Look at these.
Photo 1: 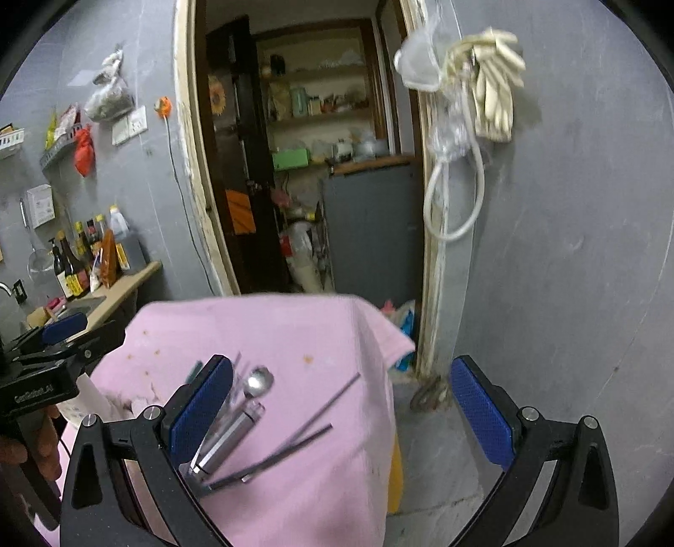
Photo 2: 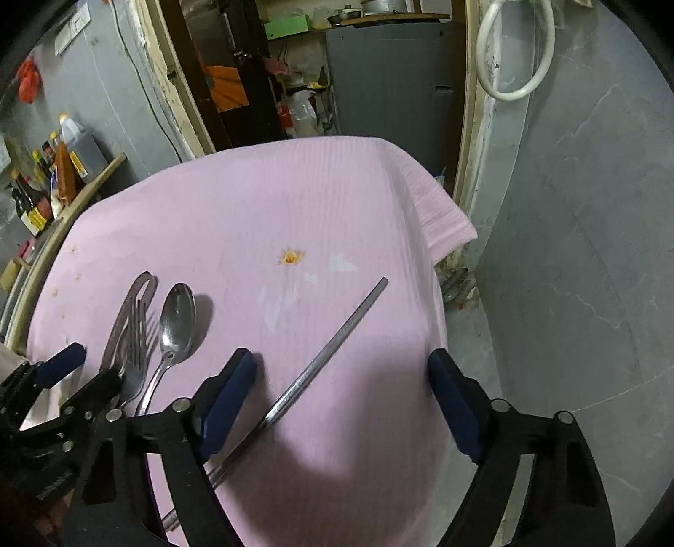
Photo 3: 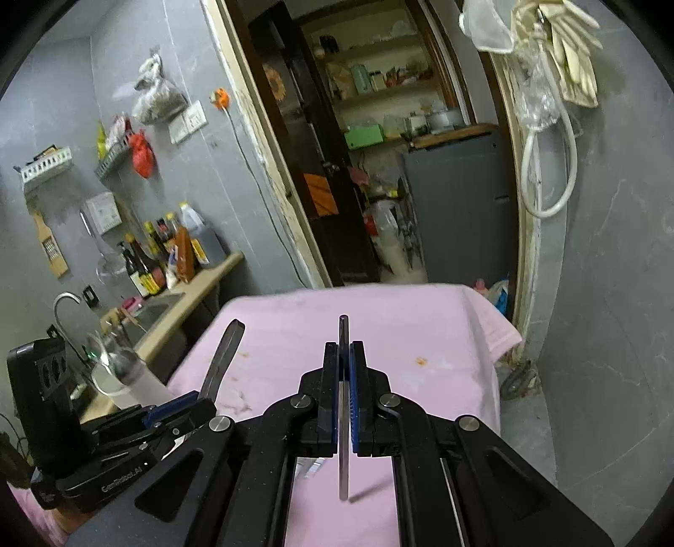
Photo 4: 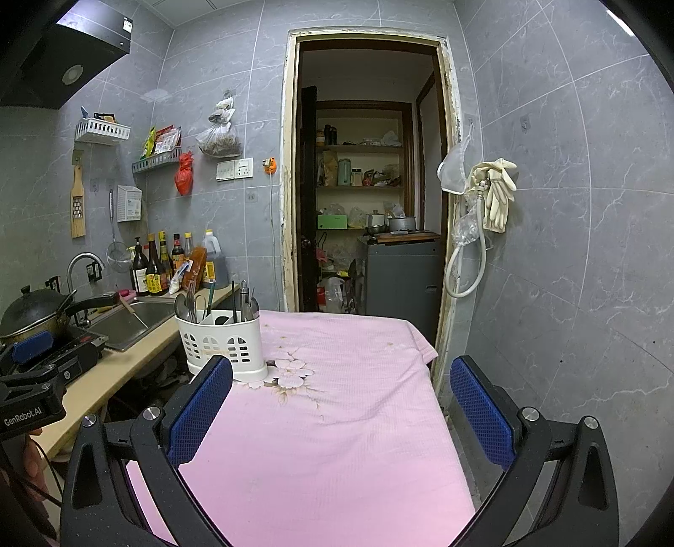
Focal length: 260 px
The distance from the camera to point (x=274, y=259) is 42.1 in.
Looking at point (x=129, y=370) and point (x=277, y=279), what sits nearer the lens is point (x=129, y=370).
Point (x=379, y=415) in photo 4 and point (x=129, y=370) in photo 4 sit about 21.5 in from each other.
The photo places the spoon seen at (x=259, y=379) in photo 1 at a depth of 11.4 in.
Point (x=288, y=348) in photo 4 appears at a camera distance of 23.3 in.
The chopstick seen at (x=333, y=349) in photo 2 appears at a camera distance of 4.2 in.
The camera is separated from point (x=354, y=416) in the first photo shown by 9.7 in.
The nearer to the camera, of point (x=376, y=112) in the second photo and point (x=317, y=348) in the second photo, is point (x=317, y=348) in the second photo.
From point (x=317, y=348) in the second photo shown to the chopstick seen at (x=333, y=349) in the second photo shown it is 0.3 in.
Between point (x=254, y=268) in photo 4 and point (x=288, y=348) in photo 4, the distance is 23.2 in.
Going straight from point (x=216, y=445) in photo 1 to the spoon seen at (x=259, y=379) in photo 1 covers 4.0 in.
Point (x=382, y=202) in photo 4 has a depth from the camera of 88.5 in.
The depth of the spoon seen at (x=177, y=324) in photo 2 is 4.3 in.
